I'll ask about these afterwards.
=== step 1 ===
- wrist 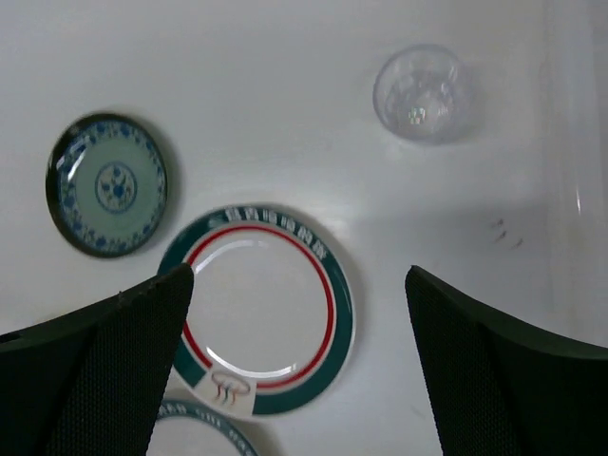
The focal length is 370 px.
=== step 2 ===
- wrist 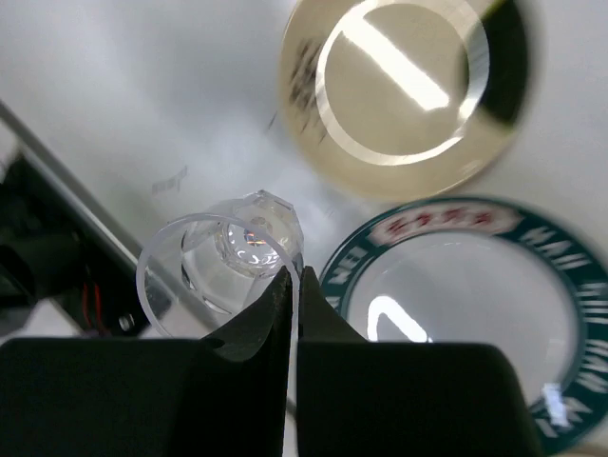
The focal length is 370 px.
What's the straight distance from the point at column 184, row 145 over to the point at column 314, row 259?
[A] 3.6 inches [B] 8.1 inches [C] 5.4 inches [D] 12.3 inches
[C]
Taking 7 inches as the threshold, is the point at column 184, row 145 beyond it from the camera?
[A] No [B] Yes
[B]
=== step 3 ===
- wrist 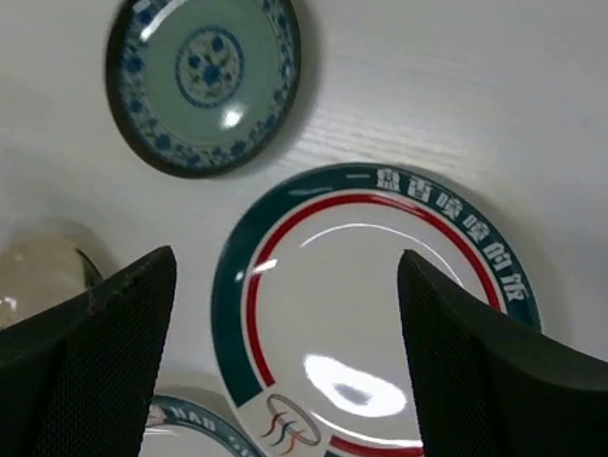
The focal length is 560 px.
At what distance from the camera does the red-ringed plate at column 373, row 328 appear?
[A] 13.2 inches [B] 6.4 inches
[A]
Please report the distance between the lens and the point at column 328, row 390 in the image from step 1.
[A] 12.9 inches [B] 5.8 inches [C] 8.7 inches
[A]
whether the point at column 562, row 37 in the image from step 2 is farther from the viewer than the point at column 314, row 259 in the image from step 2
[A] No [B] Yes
[A]
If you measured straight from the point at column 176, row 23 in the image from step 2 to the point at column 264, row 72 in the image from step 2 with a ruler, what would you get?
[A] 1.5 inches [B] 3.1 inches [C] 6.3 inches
[B]
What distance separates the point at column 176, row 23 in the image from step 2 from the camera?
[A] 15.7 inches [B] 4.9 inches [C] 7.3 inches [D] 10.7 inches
[D]
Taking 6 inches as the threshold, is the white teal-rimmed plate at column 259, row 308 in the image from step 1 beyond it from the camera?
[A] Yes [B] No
[A]
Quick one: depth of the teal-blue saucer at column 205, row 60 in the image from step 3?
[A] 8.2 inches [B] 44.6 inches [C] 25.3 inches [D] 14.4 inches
[D]
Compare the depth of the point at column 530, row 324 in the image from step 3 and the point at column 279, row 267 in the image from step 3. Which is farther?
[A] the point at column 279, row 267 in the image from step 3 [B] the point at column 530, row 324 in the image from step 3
[A]
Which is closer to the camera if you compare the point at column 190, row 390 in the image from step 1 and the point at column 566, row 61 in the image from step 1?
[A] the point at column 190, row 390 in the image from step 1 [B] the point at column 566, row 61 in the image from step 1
[B]
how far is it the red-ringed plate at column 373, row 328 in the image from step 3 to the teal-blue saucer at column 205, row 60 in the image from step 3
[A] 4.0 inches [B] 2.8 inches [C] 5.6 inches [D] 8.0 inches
[D]
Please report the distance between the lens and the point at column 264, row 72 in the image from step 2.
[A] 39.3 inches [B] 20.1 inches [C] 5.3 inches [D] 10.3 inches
[D]
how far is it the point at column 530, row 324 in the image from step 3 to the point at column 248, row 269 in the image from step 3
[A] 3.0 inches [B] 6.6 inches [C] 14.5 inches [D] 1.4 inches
[B]
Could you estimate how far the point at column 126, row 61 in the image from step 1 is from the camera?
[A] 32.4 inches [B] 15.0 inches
[B]
